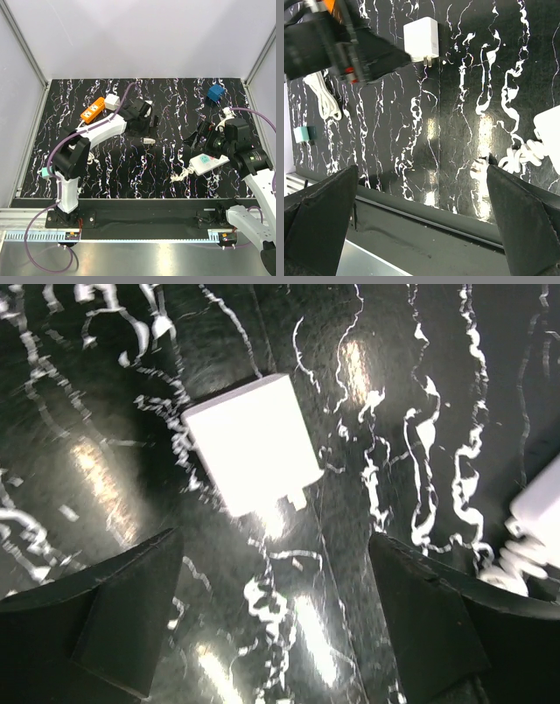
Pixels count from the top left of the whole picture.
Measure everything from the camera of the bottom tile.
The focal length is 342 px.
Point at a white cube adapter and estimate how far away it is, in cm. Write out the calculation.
Pixel: (252, 441)
Opposite edges: (207, 471), (307, 432)
Apparent size = √((307 - 207)² + (471 - 432)²) = 107 px
True size ≈ 5.3 cm
Depth = focal length × true size / apparent size = 342 × 5.3 / 107 = 16.9 cm
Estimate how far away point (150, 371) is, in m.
0.17
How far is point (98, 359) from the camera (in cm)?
16.2
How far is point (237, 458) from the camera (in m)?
0.17
